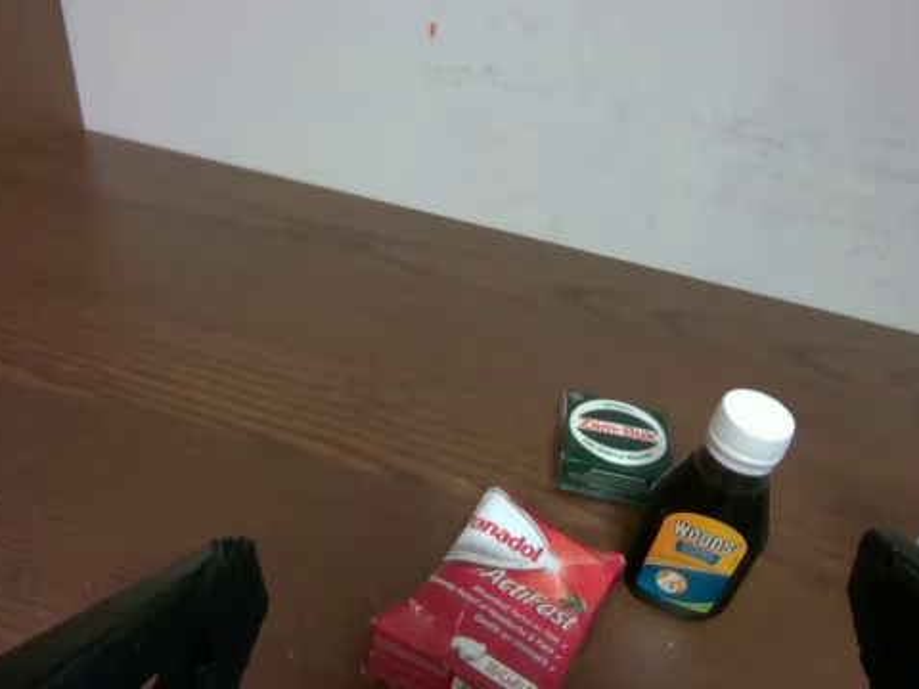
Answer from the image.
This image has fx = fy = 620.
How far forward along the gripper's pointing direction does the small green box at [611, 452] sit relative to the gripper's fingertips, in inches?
8.1

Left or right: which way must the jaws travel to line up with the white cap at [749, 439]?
right

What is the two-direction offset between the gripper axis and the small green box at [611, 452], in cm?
right 3.8 / down 12.6

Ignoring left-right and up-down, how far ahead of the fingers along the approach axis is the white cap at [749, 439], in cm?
12.1

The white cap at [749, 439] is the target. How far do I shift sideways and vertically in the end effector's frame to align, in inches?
right 3.0 / down 2.4

